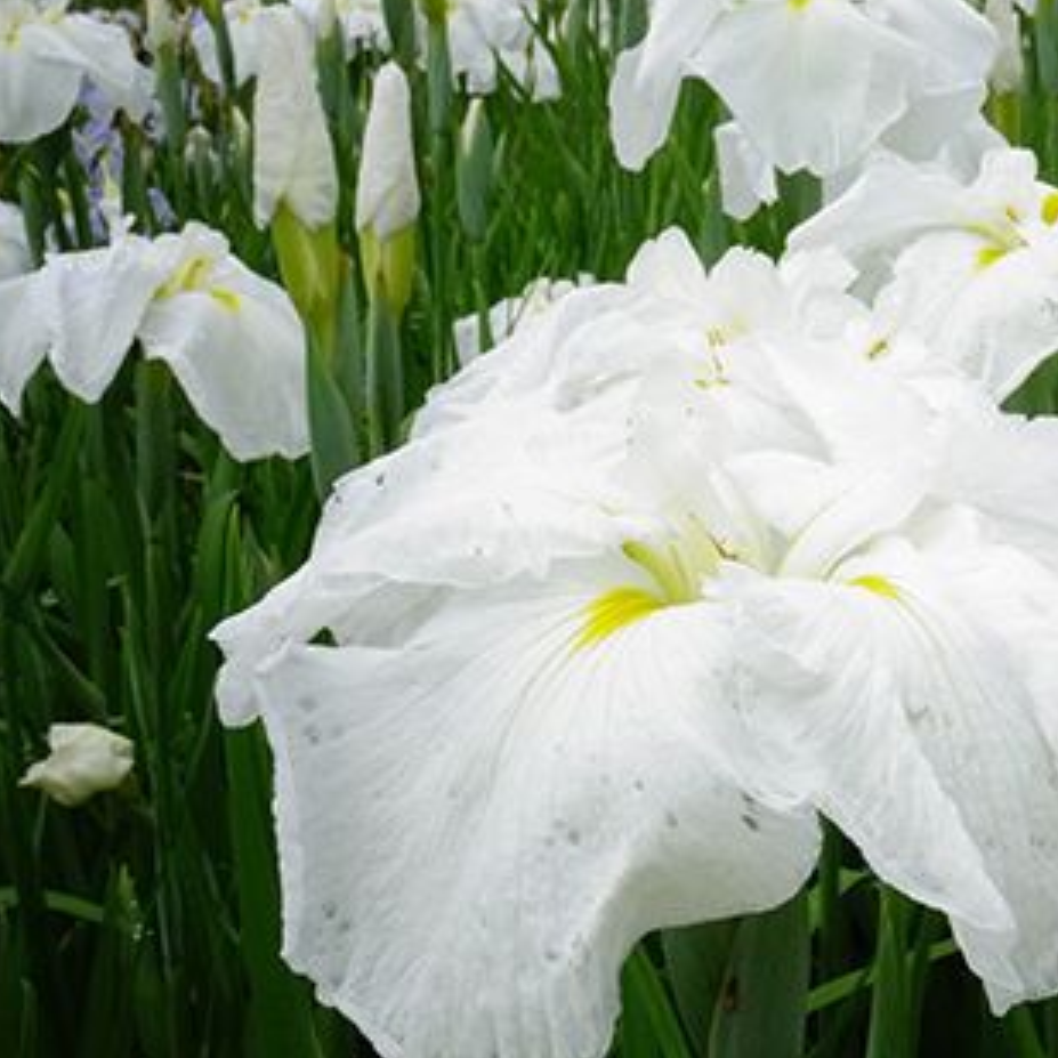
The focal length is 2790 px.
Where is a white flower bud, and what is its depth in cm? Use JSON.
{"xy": [289, 131], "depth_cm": 91.6}
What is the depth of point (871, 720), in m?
0.703
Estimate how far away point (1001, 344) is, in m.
0.920
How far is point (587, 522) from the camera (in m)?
0.728
